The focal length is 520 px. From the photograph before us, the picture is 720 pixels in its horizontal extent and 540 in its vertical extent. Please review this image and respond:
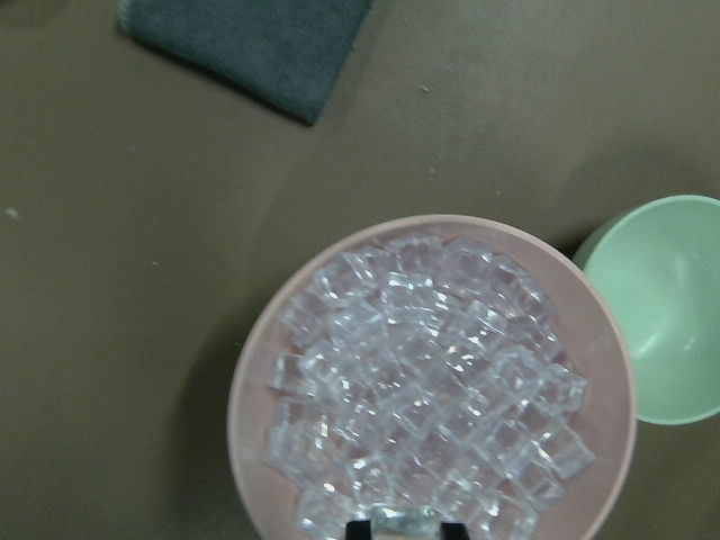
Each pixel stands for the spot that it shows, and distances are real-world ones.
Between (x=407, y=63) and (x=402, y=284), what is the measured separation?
0.143 m

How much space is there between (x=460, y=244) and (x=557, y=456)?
0.128 metres

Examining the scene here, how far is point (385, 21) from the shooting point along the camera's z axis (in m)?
0.317

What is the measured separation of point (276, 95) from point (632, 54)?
0.233 metres

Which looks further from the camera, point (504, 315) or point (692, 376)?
point (692, 376)

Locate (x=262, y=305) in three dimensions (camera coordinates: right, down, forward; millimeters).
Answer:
(-62, 23, 327)

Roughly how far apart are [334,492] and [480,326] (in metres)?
0.120

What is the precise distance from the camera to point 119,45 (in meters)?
0.300

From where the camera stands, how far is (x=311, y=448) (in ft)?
0.919

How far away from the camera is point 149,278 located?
1.038 feet

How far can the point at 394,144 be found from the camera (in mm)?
326

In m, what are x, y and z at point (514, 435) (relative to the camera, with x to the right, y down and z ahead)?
(0.085, 0.093, 0.290)

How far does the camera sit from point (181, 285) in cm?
31.9

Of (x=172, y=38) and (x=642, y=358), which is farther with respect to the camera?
(x=642, y=358)

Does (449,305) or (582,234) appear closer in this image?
(449,305)

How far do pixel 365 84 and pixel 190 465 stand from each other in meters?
0.264

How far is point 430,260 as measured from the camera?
276 mm

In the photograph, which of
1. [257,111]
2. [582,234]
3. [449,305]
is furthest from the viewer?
[582,234]

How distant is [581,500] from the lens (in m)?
0.274

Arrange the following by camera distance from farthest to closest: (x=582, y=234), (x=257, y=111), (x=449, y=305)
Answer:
(x=582, y=234), (x=257, y=111), (x=449, y=305)

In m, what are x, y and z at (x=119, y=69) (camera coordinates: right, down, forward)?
(-0.140, -0.116, 0.301)

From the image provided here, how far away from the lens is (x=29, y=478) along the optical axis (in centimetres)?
32.1

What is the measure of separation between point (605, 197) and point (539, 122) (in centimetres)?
6.9
